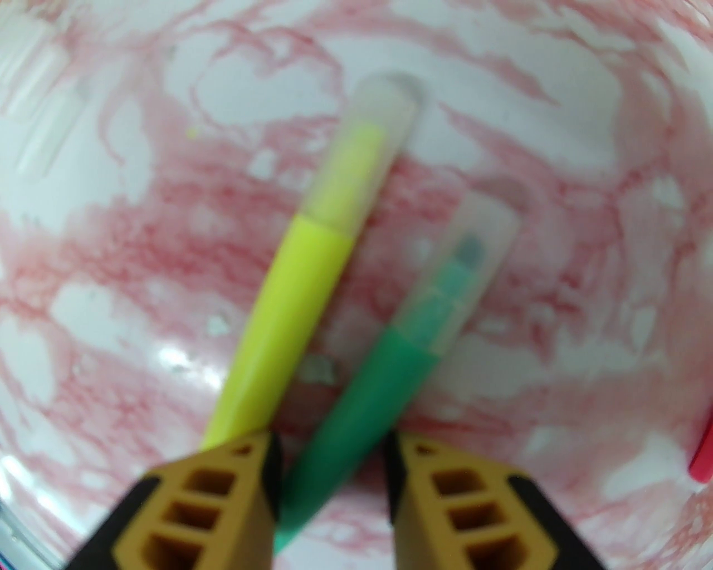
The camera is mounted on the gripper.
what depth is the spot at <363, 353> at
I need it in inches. 3.6 inches
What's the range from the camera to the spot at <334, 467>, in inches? 3.2 inches
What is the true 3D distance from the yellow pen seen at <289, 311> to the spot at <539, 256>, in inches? 2.5 inches
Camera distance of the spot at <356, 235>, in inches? 3.2 inches
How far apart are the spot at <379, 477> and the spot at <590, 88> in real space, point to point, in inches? 5.1 inches
